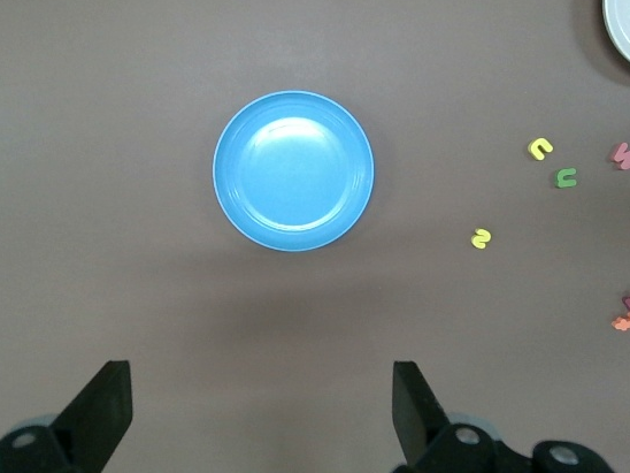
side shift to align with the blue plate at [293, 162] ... 13 mm right
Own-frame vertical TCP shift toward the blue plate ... up
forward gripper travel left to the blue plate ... 406 mm
